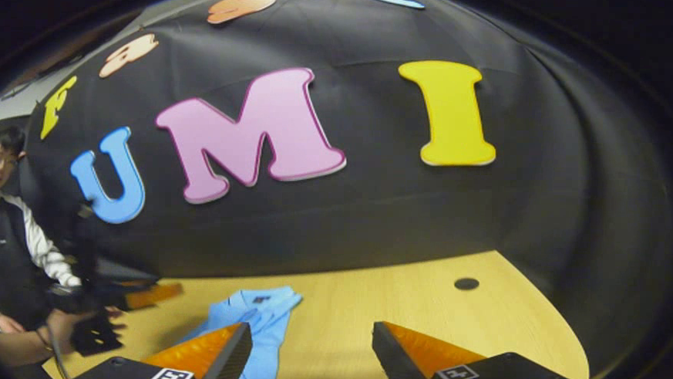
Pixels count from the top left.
How far are pixel (425,112) and pixel (457,298) from each other in centimeters? Number only. 42.0
Camera distance of pixel (319,367) in centimeters? Number only. 26.0
Camera distance of pixel (425,112) in centimeters? Number only. 39.9
Which of pixel (457,298) and pixel (183,186) is at the greater distance from the camera? pixel (183,186)
Between pixel (395,347) and pixel (466,168), which is at greater depth? pixel (466,168)
Estimate how far from the lens pixel (260,202) is. Measure in centimeters. Number only. 49.0
